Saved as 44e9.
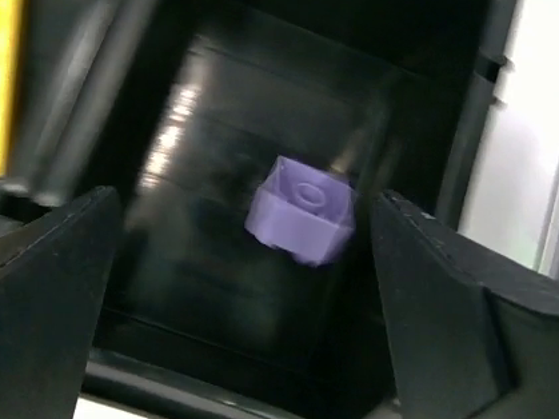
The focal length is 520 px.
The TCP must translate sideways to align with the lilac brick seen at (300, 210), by 2.1 cm right.
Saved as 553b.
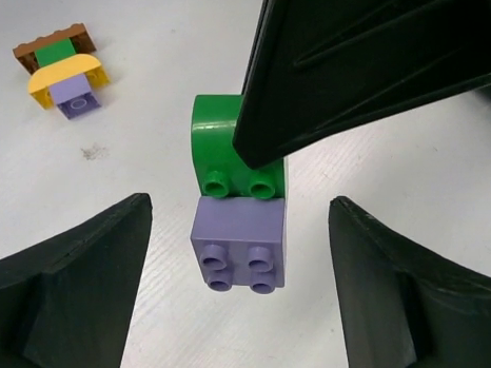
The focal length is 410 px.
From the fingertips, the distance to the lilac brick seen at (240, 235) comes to 1.9 cm.
